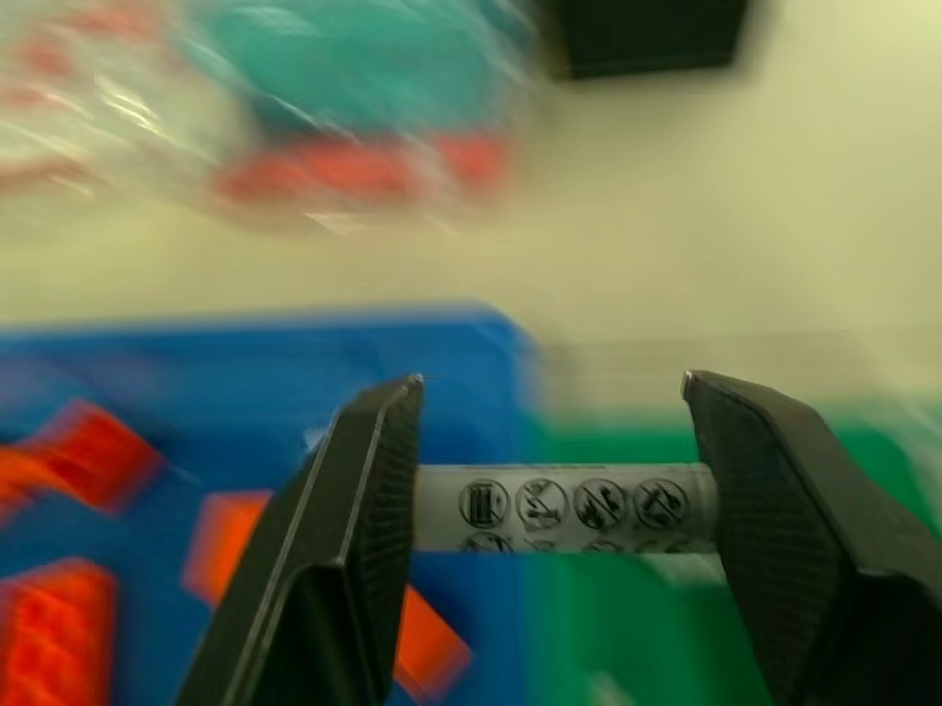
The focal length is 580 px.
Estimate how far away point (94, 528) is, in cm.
22.7
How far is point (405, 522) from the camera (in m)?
0.083
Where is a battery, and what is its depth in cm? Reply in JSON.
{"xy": [568, 505], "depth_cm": 8.9}
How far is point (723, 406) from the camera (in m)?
0.087
